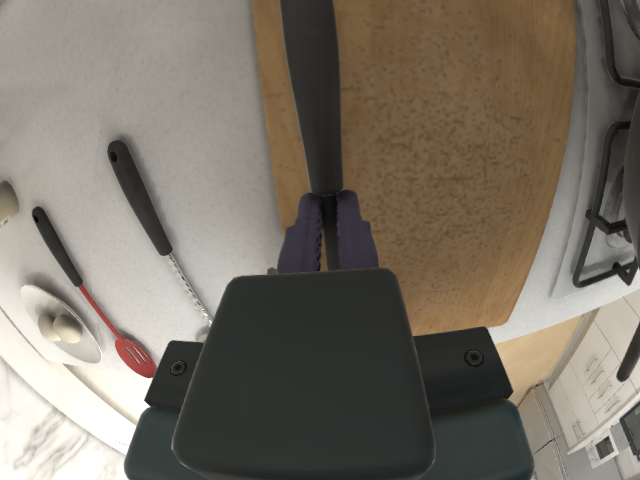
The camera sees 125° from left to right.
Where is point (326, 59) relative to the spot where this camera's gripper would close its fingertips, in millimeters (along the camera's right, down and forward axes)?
(-3, -60, -54)

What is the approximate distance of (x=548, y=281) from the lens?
28.9cm

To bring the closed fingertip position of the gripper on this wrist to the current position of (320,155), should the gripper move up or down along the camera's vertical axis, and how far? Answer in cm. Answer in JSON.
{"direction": "up", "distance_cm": 2.0}

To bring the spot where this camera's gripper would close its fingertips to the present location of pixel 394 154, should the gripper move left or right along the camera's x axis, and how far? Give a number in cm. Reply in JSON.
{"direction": "right", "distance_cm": 4.7}

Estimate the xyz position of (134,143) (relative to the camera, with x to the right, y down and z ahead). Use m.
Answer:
(-0.165, -0.086, 0.215)

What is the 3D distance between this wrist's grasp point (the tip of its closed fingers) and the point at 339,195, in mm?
13

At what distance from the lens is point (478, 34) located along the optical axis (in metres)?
0.144

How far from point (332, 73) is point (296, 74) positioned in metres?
0.016

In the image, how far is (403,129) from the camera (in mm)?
187

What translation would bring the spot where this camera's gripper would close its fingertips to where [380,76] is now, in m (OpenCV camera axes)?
(0.034, -0.086, 0.001)

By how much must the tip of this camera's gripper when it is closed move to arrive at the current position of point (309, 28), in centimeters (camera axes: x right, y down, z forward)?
(-1.0, -7.2, -6.2)

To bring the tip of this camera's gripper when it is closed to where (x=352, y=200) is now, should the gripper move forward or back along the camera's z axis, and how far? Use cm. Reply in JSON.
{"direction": "back", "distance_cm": 1.9}

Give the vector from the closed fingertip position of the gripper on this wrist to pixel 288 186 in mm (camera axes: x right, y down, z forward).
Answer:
(-29, -19, 47)

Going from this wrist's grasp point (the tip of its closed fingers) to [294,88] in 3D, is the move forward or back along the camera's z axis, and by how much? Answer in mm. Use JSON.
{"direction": "back", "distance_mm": 45}

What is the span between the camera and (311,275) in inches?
1.99

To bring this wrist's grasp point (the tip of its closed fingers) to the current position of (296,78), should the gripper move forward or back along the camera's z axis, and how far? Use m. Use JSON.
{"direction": "back", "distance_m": 0.048}

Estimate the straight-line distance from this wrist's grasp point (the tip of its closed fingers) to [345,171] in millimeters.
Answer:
50

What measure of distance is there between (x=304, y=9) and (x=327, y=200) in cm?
9.6

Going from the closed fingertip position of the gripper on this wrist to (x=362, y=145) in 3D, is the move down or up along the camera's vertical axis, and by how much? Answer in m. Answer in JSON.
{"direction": "up", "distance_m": 0.045}
